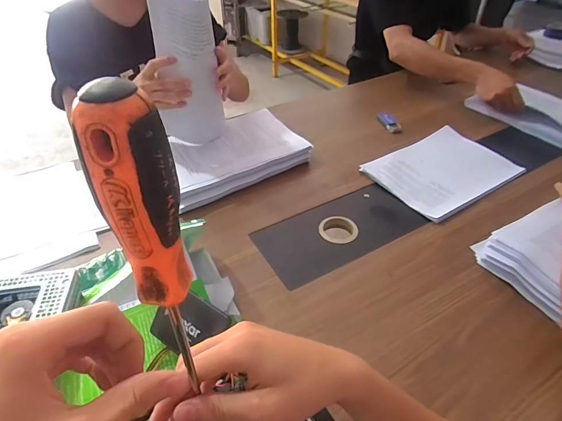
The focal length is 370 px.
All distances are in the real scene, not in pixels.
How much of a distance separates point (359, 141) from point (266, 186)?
1.115 feet

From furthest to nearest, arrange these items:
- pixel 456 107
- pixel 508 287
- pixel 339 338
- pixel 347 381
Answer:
pixel 456 107 → pixel 508 287 → pixel 339 338 → pixel 347 381

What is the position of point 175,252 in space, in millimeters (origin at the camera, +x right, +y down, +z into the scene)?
(-51, 20, 178)

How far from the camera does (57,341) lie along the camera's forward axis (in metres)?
0.18

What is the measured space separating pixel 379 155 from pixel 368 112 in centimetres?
37.3

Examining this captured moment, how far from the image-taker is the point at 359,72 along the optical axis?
5.391ft

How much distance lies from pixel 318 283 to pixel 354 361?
0.999 feet

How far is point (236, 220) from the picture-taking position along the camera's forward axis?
2.323 ft

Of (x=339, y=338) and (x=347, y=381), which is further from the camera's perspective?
(x=339, y=338)

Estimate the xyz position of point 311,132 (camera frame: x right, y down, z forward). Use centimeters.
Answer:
(10.0, -25.3, 120.3)

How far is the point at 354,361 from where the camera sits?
0.931ft

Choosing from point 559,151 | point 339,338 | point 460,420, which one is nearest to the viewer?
point 460,420

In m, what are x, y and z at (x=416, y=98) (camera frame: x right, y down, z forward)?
(0.426, -0.352, 1.174)

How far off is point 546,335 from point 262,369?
1.455 ft

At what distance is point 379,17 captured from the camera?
1407mm

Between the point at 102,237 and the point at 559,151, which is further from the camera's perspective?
the point at 559,151

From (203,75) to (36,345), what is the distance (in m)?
0.65

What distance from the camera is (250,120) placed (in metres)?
0.93

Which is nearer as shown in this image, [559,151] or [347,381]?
[347,381]

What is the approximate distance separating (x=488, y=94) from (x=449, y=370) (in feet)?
2.74

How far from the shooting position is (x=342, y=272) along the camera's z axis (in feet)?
2.00

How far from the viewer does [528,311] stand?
0.54 m

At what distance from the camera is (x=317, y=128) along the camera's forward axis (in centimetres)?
121.8
